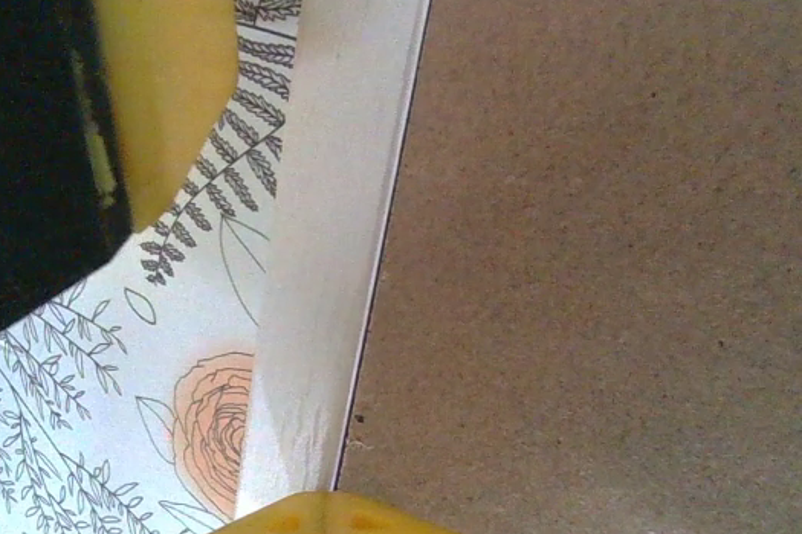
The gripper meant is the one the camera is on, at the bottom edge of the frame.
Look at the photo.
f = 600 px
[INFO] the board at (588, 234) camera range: 3.2 inches.
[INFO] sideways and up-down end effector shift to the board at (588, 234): Right by 1.4 inches, then up by 1.8 inches.
